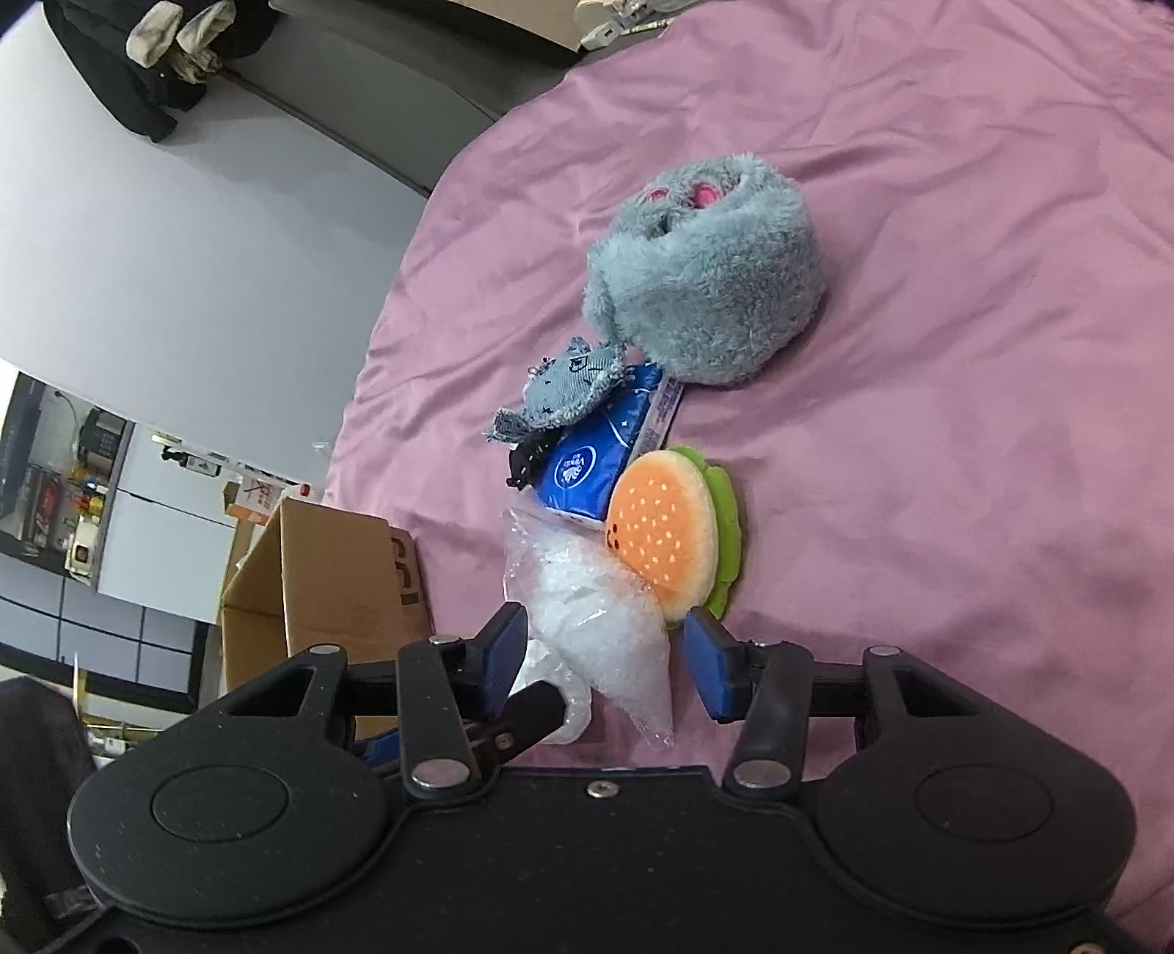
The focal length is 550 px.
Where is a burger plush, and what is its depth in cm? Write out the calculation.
Position in the image: (674, 528)
Opposite edges: (606, 542), (739, 528)
Apparent span = √((739 - 606)² + (542 - 528)²) = 134 px
True span ≈ 4.6 cm
Depth = focal length × true span / apparent span = 550 × 4.6 / 134 = 18.9 cm
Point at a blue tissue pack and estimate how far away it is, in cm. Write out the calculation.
Position in the image: (585, 465)
Opposite edges: (557, 510), (662, 373)
Apparent span = √((662 - 557)² + (510 - 373)²) = 173 px
True span ≈ 7.0 cm
Depth = focal length × true span / apparent span = 550 × 7.0 / 173 = 22.3 cm
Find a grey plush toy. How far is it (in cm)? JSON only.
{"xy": [706, 269], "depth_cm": 16.4}
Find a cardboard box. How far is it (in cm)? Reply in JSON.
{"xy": [328, 574], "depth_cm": 27.1}
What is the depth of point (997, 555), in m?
0.12
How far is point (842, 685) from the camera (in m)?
0.09
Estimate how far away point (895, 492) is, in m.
0.15
